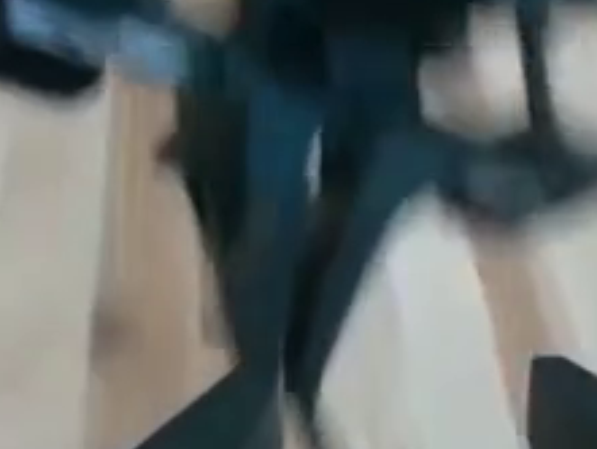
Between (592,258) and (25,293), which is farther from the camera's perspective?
(592,258)

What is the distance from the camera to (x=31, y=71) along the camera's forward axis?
9.32 inches

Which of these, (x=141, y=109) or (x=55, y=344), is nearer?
(x=55, y=344)

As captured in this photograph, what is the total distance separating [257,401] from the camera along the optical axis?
0.293 ft

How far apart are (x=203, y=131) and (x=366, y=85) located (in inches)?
1.75

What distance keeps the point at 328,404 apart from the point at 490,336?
8.7cm

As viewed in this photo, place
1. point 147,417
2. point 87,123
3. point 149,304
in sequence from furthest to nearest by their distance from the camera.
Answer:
1. point 87,123
2. point 149,304
3. point 147,417

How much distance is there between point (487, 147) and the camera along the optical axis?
0.25 metres

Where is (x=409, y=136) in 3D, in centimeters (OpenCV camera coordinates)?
(3.0, -2.4, 23.7)

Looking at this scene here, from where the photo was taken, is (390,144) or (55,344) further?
(55,344)

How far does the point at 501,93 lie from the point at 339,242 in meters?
0.31

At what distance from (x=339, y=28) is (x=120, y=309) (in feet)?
0.56

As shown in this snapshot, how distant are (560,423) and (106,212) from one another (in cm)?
31.4

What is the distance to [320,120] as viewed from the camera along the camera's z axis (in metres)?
0.23

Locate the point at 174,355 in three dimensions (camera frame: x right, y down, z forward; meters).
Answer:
(-0.049, 0.052, 0.347)

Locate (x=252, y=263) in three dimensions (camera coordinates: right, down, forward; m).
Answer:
(-0.011, 0.010, 0.223)

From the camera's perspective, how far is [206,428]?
0.08 metres

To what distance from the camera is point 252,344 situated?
224mm

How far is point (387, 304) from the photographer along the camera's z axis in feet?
1.27

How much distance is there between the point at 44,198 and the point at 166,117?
0.256ft

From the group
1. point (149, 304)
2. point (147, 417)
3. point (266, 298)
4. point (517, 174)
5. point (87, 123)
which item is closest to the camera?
point (266, 298)

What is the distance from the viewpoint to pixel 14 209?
14.68 inches

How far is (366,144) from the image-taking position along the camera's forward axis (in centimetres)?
23.1
